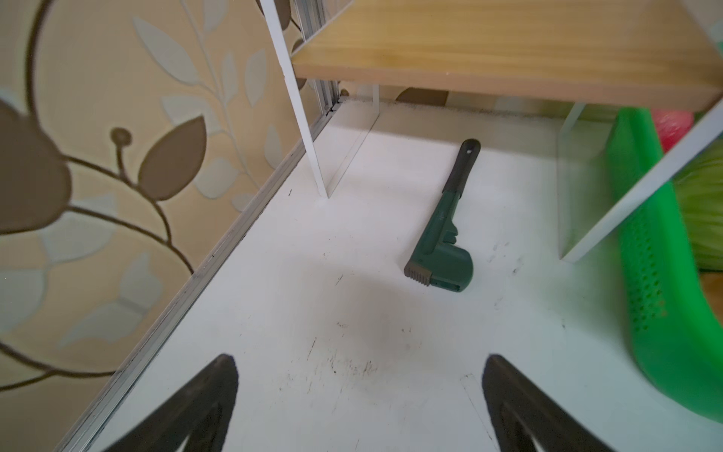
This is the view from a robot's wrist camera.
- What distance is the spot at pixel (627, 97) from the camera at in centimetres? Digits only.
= 14.7
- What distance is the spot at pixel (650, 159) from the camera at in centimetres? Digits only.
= 19.2
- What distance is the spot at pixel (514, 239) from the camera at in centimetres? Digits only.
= 27.7
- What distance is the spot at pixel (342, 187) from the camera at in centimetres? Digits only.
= 35.8
